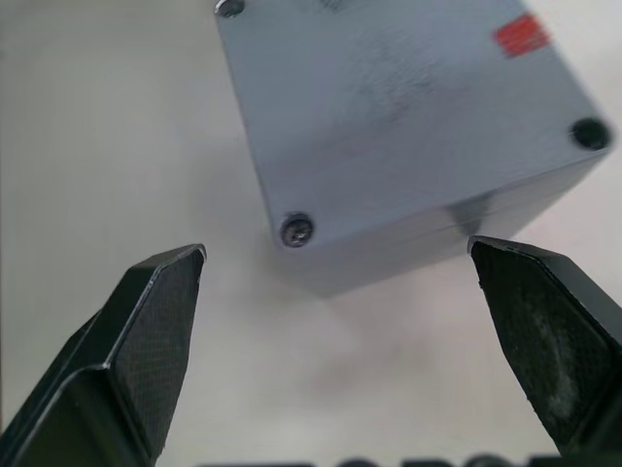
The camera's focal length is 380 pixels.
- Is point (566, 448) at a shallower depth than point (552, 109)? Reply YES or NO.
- YES.
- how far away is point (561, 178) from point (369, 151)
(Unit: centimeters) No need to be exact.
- 5 centimetres.
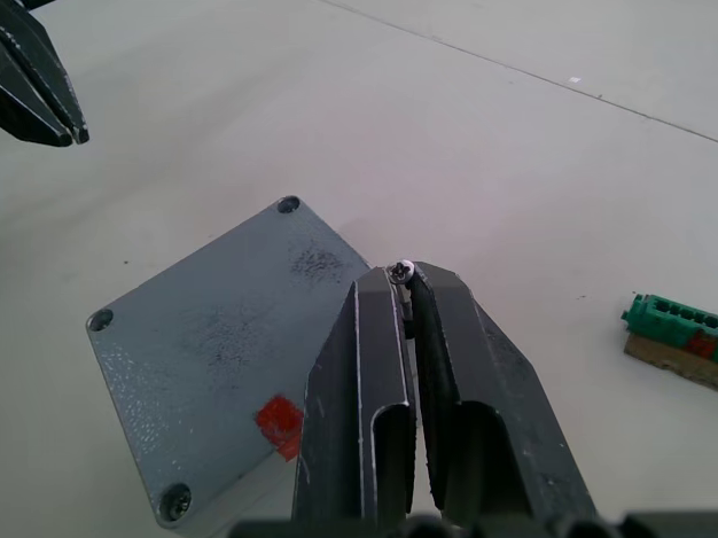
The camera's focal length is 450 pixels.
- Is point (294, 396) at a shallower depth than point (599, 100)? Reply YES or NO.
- YES.
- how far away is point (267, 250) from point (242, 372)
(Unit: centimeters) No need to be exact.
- 4 centimetres.
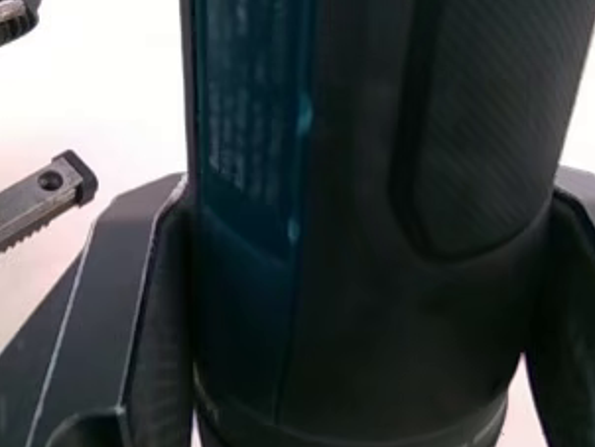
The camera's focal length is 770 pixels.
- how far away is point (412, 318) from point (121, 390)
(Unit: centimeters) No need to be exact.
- 3 centimetres.
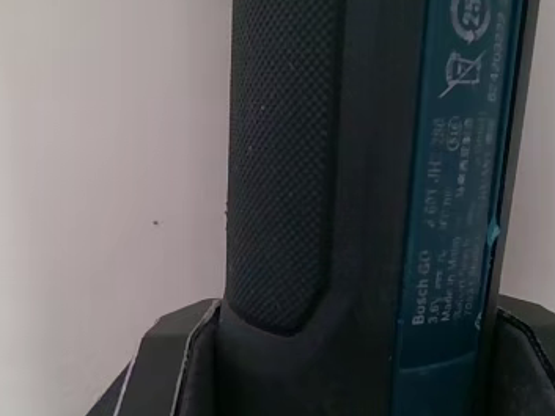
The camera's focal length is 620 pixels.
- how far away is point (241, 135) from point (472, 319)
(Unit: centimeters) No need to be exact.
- 4 centimetres.
